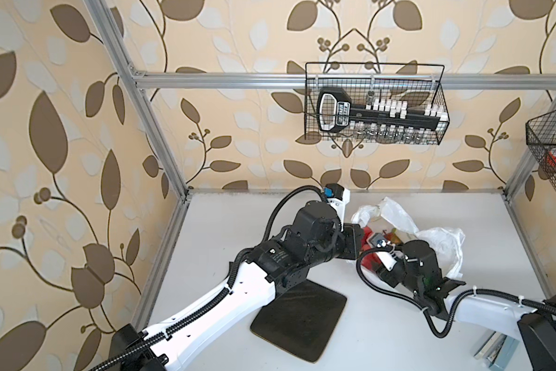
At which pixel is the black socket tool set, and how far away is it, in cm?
(337, 113), 86.3 cm
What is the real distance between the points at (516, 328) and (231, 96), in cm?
90.7
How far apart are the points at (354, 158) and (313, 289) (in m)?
0.467
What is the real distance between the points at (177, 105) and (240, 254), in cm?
70.1
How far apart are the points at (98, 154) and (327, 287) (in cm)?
67.5
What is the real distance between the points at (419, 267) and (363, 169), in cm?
57.1
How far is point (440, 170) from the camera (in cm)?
120.3
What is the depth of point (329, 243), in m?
0.583
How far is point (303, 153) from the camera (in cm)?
113.6
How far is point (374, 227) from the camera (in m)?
1.080
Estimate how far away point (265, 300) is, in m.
0.519
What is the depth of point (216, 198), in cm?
122.3
